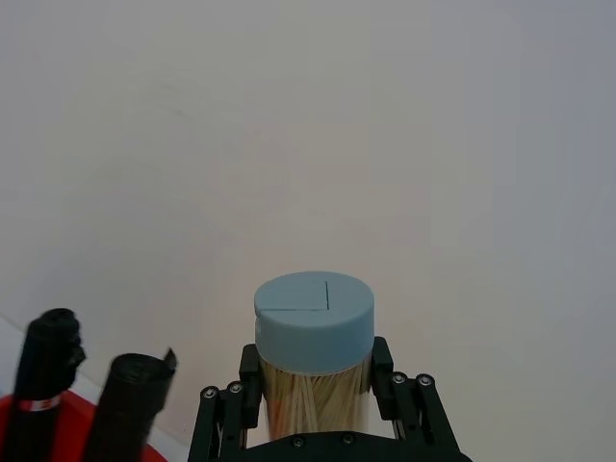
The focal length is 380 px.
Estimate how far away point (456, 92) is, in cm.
32.5
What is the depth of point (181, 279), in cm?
42.7
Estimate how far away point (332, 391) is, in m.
0.133
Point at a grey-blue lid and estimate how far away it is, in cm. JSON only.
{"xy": [315, 315], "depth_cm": 13.2}
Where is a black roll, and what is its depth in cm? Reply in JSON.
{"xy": [136, 390], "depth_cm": 27.8}
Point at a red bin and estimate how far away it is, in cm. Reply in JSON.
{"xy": [75, 418], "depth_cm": 34.6}
